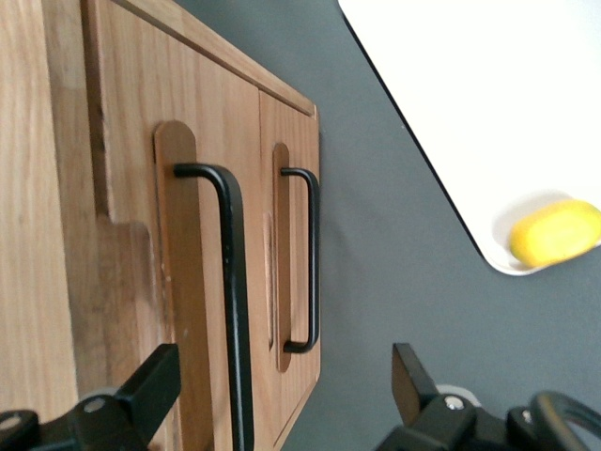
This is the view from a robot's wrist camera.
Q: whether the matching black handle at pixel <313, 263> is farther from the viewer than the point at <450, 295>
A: Nope.
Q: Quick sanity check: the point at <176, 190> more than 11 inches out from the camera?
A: Nope.
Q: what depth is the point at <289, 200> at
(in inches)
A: Roughly 13.5 inches from the viewpoint.
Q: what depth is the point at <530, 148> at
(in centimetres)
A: It's about 36.7 centimetres away.
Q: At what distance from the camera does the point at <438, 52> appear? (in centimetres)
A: It's roughly 38.3 centimetres from the lens.
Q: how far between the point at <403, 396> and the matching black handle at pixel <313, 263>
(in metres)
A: I'd say 0.210 metres.
